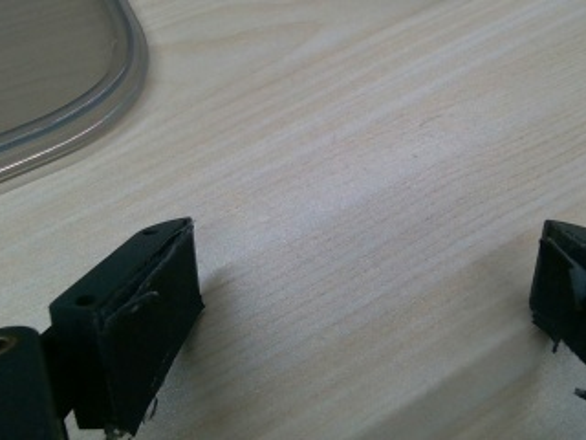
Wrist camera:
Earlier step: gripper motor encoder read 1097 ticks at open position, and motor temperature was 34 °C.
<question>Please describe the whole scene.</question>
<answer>The camera looks down at a pale surface with a wood grain pattern. Dark gripper fingers with rough edges show at the left and right, with nothing held between them. In the upper left corner is part of a clear, rounded item that looks like a container or lid.</answer>
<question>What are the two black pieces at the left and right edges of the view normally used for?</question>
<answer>Gripping and holding objects</answer>
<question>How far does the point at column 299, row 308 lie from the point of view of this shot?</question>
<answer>10.2 cm</answer>
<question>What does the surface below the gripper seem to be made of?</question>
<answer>Wood or wood-look laminate</answer>
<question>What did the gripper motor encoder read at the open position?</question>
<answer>1097 ticks</answer>
